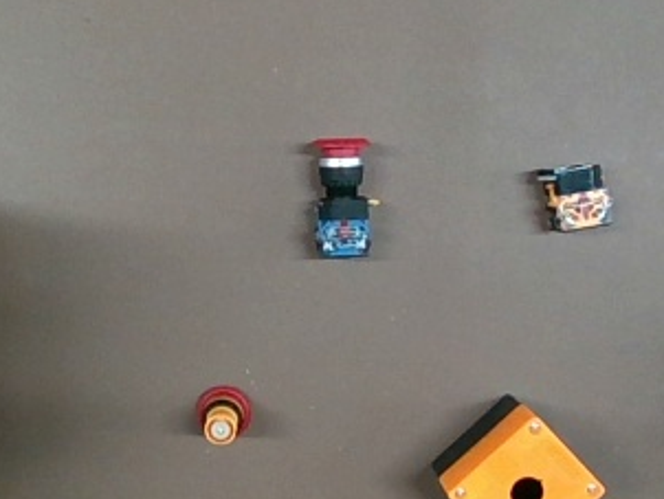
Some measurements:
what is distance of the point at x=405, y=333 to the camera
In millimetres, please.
about 601 millimetres
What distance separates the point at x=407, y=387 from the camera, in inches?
about 24 inches
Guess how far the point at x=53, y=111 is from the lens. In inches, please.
about 23 inches
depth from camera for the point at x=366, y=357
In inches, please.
about 24 inches
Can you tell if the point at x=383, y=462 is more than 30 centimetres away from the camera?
yes
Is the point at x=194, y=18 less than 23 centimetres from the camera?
no
